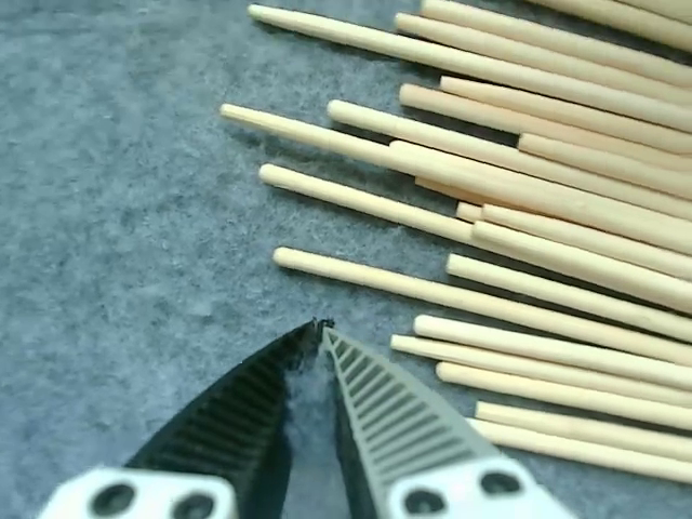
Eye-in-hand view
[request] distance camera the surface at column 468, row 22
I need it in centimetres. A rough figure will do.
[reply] 13 cm
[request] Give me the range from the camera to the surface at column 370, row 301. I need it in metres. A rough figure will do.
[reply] 0.14 m
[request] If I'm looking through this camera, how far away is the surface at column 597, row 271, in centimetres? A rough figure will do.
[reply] 13 cm
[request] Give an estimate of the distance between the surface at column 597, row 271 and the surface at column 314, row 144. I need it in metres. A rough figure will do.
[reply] 0.08 m
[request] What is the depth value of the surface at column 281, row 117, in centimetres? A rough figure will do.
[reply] 14 cm
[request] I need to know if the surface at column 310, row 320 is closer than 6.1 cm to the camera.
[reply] no
